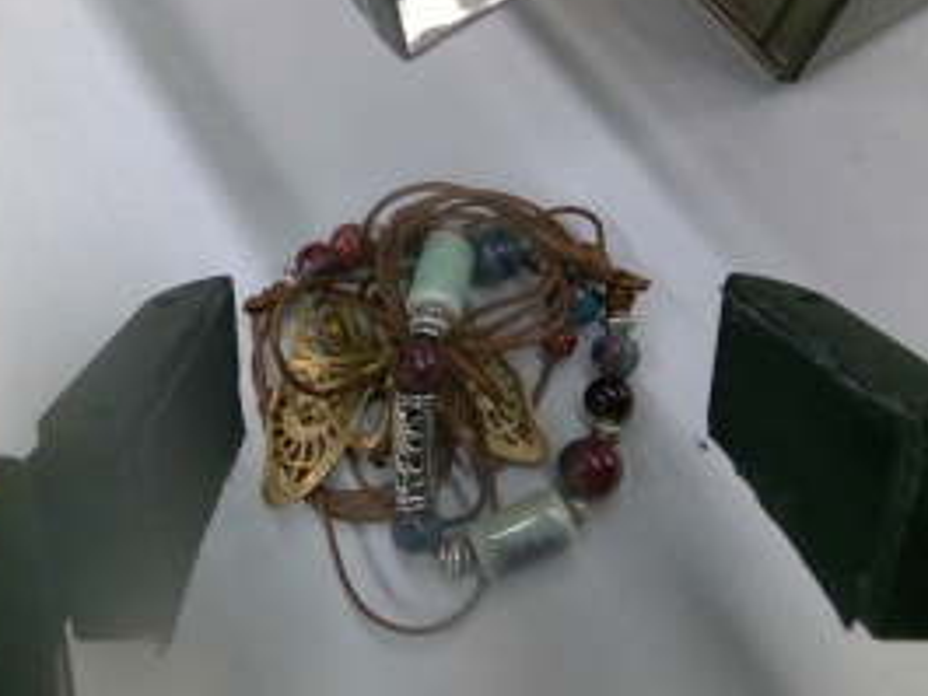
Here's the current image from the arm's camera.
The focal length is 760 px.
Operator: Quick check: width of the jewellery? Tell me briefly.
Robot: Edge to edge, the jewellery spans 63 mm.
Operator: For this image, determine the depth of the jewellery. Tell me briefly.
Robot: Relative to the camera, the jewellery sits at a depth of 122 mm.
